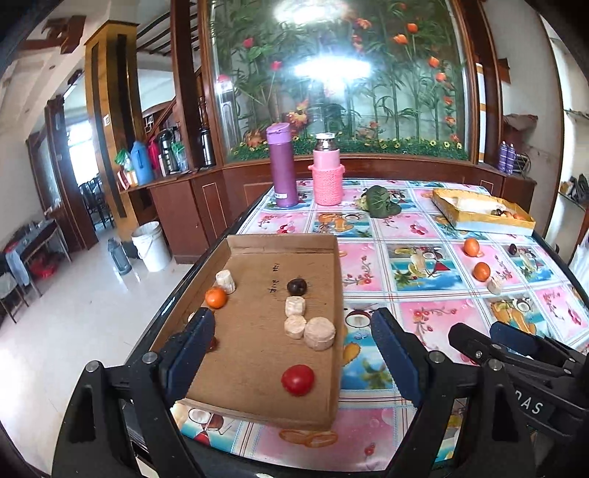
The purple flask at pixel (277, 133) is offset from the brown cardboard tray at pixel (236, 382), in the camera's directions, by 0.8in right, 16.6in up and 11.8in forward.
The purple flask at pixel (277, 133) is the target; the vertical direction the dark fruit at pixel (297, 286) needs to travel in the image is up.
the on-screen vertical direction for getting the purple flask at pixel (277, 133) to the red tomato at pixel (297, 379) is down
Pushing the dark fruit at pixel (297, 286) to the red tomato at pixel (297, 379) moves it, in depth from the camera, closer
